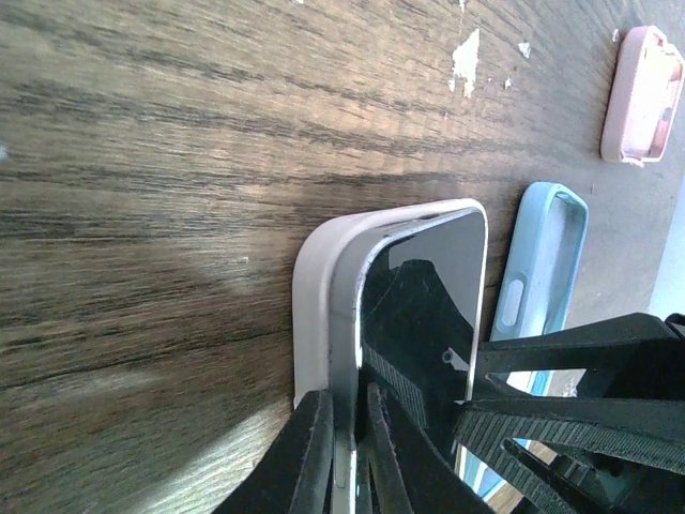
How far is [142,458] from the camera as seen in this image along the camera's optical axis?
0.078 metres

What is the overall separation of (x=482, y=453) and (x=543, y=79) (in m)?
0.147

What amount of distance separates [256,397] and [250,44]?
7.3cm

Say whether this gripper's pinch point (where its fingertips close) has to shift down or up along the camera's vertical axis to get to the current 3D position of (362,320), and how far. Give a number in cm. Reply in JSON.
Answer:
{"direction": "up", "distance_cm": 2.2}

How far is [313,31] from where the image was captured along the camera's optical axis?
8.5 cm

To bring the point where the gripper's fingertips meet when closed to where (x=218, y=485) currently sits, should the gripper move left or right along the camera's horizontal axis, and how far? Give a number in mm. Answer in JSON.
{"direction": "left", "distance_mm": 29}

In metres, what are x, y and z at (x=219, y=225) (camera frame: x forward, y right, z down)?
(0.080, -0.024, -0.007)

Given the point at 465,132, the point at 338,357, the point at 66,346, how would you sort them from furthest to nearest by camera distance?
1. the point at 465,132
2. the point at 338,357
3. the point at 66,346

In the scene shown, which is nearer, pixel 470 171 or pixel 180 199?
pixel 180 199

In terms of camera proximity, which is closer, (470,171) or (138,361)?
(138,361)

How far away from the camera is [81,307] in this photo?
0.065m

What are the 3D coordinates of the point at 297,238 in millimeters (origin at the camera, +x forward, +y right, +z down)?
(94, -11, -5)

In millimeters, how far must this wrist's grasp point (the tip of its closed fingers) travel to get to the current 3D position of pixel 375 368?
12

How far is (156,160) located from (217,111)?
0.014 m

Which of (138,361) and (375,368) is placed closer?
(138,361)

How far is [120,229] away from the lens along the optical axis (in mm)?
67

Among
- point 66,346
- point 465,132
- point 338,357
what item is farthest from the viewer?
point 465,132

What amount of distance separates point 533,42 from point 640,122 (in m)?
0.203

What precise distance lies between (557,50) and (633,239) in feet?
0.984

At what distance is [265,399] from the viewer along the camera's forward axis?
98 mm

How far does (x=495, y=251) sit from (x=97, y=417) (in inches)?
5.87

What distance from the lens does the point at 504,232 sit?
176 millimetres

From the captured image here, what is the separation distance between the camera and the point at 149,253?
0.233 feet

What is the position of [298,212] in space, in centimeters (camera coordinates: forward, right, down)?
(9.3, -1.1, -1.1)

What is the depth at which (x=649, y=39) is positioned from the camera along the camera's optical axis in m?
0.237

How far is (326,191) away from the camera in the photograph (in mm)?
98

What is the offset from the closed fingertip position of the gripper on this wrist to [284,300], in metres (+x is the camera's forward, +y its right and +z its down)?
(0.000, -0.015, -0.026)
